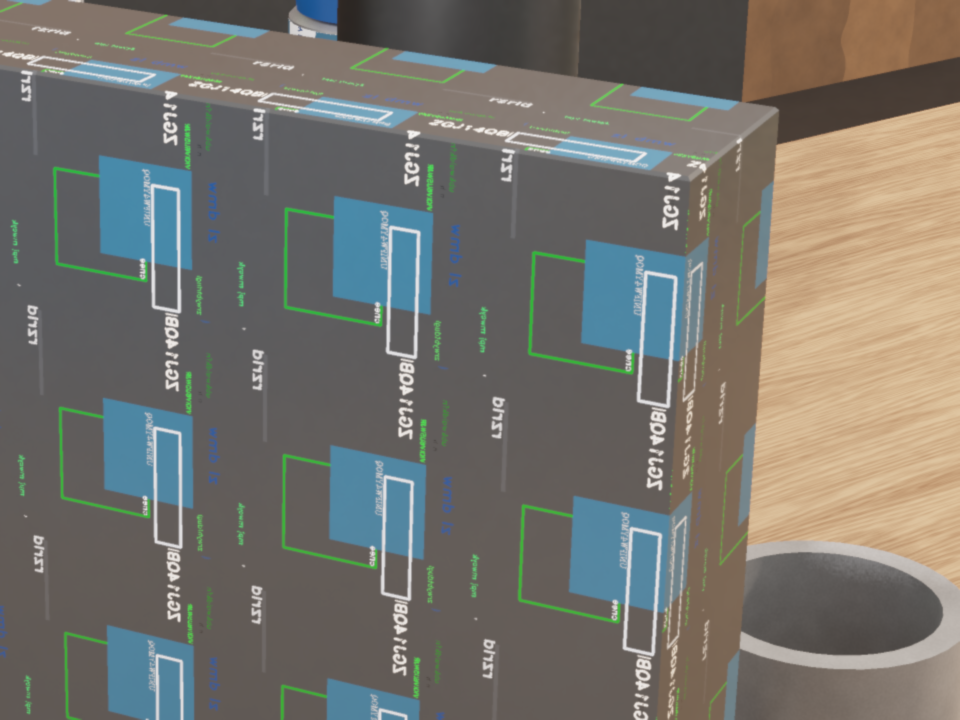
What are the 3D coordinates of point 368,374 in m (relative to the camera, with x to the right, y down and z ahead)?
(-0.025, 0.003, 0.637)

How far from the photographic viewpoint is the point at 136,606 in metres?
0.684

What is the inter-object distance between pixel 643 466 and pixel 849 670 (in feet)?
1.010

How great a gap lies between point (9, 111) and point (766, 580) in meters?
0.410

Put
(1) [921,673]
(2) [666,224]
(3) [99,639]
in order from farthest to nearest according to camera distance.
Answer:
(1) [921,673], (3) [99,639], (2) [666,224]

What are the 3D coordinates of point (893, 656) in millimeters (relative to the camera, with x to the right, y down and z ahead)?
(131, 94, 913)

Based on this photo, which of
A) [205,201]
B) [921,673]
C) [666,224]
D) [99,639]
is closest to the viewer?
[666,224]

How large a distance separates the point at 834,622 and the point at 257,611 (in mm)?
366

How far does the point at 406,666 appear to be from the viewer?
658mm

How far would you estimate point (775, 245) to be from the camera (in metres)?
1.423

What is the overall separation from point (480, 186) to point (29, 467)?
144 millimetres

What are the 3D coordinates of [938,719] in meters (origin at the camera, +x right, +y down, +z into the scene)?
(0.147, 0.115, 0.927)

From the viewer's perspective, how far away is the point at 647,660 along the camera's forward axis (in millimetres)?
632

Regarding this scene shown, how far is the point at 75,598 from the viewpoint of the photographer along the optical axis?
69.1 centimetres

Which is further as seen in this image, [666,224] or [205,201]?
[205,201]

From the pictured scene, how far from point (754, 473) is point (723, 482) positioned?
0.515 m

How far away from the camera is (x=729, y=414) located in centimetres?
64.6

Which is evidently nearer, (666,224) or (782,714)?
(666,224)

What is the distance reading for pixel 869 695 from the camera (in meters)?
0.908

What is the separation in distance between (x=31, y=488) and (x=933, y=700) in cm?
35.3

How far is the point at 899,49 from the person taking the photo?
492.0 centimetres

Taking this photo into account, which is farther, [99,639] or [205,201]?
[99,639]

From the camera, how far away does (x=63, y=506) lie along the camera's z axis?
0.683 m
